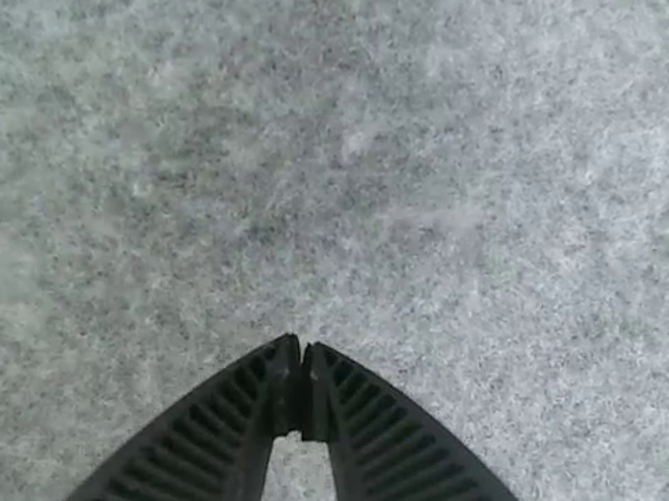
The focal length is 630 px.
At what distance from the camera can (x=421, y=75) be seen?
0.510 feet

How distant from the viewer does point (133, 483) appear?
8.7 cm

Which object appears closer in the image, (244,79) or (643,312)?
(244,79)

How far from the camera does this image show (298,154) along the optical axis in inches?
6.02

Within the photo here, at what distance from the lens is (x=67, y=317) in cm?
14.9

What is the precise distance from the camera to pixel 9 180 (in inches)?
5.68

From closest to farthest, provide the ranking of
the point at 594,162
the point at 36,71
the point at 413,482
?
the point at 413,482
the point at 36,71
the point at 594,162

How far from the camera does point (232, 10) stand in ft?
0.48

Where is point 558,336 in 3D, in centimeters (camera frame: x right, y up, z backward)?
(5.9, -2.3, -16.7)

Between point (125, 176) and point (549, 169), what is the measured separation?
4.15 inches

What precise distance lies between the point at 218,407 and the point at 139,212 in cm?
6.1

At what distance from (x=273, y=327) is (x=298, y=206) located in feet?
0.10

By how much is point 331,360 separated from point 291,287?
0.03 m

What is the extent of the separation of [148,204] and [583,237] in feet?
0.36

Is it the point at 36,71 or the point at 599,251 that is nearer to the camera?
the point at 36,71

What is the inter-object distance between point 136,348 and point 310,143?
0.07 meters

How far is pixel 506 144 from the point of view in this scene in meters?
0.16

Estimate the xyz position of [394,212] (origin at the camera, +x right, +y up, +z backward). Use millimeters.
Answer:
(15, 10, -157)

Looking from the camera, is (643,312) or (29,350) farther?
(643,312)

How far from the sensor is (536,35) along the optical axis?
15.9 centimetres

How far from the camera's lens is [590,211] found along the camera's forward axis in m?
0.17

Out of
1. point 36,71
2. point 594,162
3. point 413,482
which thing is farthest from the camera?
point 594,162

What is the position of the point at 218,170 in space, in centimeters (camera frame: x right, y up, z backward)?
(-2.8, 1.9, -15.1)
